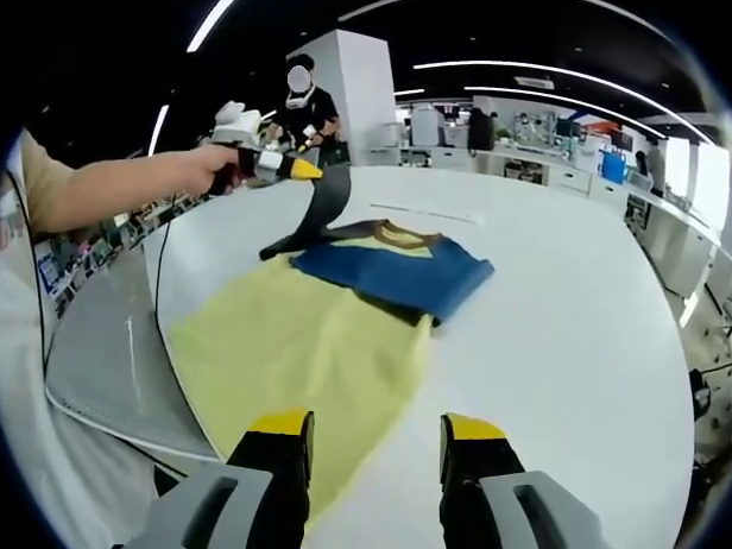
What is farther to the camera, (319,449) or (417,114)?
(417,114)

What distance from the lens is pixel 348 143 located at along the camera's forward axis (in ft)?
8.98

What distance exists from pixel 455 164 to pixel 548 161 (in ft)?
3.17

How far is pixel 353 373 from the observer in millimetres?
218

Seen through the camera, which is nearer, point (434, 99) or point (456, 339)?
point (456, 339)

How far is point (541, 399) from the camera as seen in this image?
0.523ft

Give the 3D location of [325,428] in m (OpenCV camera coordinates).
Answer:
(-0.034, 0.122, 0.173)

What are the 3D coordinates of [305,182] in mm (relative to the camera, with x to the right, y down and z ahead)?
(-295, -459, 1164)

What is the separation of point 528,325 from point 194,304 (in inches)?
19.62

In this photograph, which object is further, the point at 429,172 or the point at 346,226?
the point at 429,172

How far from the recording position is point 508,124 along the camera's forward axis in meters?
4.50

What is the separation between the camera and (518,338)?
8.83 inches

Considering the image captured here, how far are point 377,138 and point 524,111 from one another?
174.99 inches

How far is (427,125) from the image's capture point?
2159mm

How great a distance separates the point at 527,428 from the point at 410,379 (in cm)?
11.3

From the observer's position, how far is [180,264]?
55.0 cm

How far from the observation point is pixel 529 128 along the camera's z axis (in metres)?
4.03

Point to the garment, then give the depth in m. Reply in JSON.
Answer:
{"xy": [326, 339], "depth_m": 0.257}
